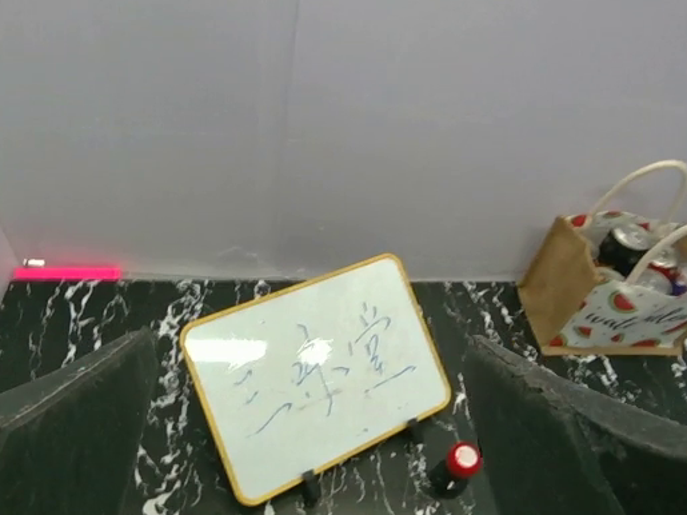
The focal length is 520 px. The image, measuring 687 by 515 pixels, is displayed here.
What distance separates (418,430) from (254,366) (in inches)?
8.64

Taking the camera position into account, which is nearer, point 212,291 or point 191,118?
point 191,118

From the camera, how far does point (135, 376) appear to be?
13.4 centimetres

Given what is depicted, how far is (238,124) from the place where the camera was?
2.135 ft

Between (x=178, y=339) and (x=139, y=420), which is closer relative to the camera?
(x=139, y=420)

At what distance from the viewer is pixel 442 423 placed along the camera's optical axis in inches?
26.73

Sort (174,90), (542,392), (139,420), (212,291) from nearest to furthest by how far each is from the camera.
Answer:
(542,392)
(139,420)
(174,90)
(212,291)

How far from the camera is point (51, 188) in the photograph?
68.9 centimetres

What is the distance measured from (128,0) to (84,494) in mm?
564

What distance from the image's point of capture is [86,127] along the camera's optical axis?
63.1 centimetres

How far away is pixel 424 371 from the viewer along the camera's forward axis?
0.67m

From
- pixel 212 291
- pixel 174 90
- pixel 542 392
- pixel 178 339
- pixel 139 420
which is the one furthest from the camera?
pixel 212 291

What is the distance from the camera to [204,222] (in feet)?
2.47

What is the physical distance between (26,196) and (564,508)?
0.78 m

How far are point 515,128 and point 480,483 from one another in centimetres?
44.6

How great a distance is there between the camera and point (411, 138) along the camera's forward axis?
68.9 cm

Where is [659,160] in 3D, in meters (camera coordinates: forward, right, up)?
(0.751, 0.438, 0.133)

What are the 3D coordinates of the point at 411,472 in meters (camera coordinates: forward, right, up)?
(0.628, 0.082, -0.261)

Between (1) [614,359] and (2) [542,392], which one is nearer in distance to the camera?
(2) [542,392]

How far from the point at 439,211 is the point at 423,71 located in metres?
0.22

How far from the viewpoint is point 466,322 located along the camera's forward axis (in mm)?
806

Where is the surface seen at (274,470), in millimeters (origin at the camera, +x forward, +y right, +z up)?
(567, -77, -237)

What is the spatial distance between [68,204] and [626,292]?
0.76m
